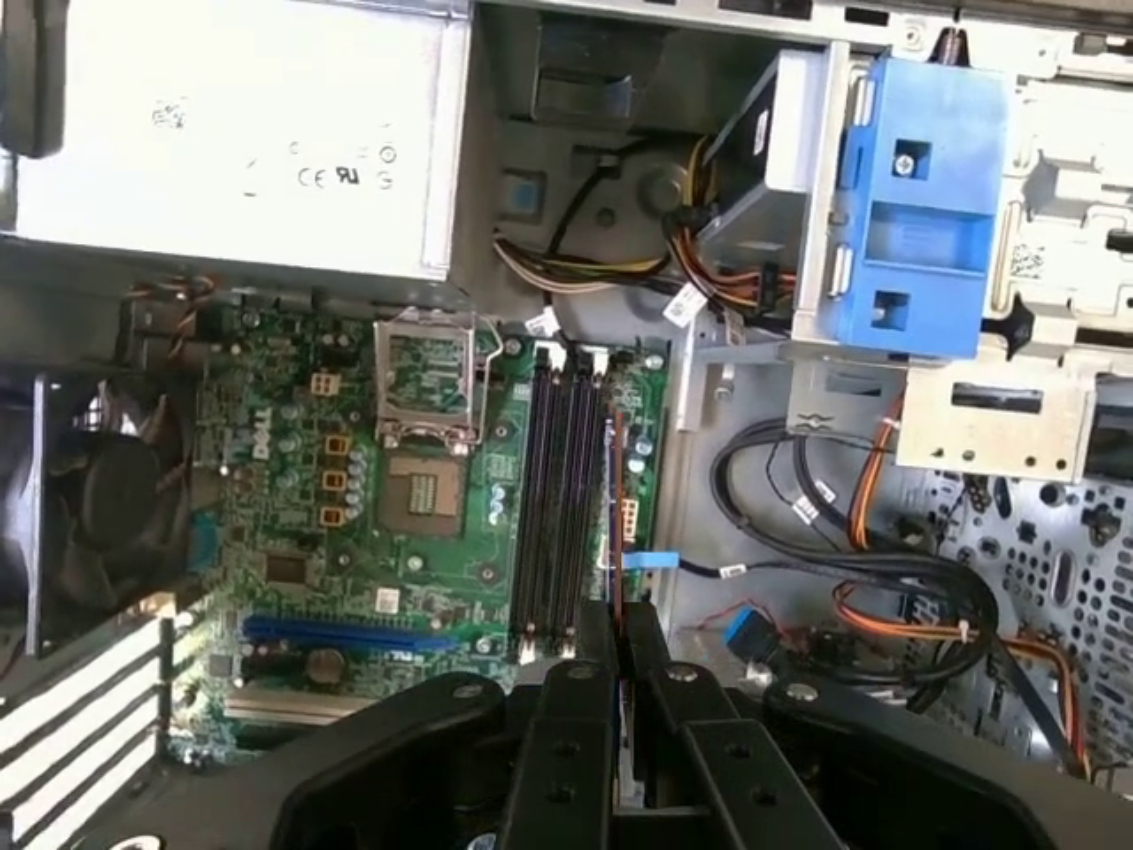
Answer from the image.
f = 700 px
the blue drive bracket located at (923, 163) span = 3.2 in
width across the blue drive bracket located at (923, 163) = 1.7 in
